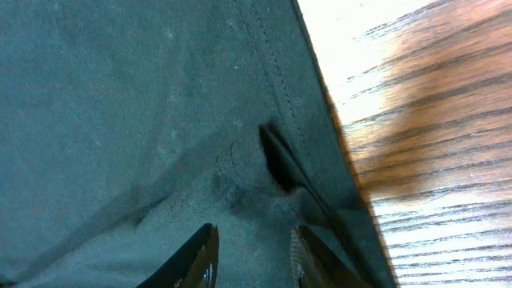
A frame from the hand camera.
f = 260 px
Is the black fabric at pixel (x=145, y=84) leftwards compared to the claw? yes
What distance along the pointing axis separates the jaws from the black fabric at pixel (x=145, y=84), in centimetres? 5.6 centimetres more.
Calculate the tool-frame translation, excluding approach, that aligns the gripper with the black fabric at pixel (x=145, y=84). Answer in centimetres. You'd move 5.4 centimetres to the left and 4.4 centimetres up.
